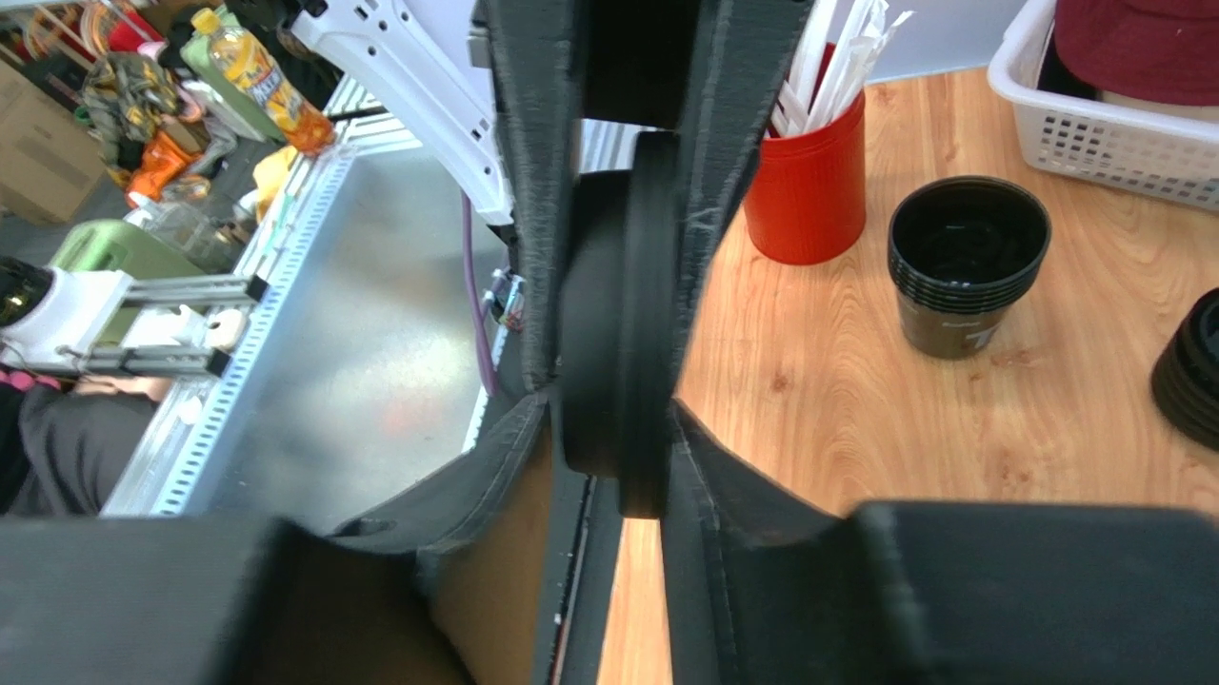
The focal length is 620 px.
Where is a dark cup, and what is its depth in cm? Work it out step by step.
Pixel: (971, 222)
Edge pixels: (969, 176), (969, 355)
Size in pixels = 355 − 176 = 179 px
Physical size ≈ 12.9 cm
Depth = focal length × physical size ÷ size in pixels = 620 × 12.9 ÷ 179 = 44.7 cm
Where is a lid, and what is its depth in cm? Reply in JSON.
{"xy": [209, 27], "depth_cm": 81.0}
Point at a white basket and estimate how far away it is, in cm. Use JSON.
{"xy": [1136, 150], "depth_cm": 43.5}
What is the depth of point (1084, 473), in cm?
40.3
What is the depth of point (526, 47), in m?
0.105
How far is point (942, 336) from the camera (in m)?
0.431
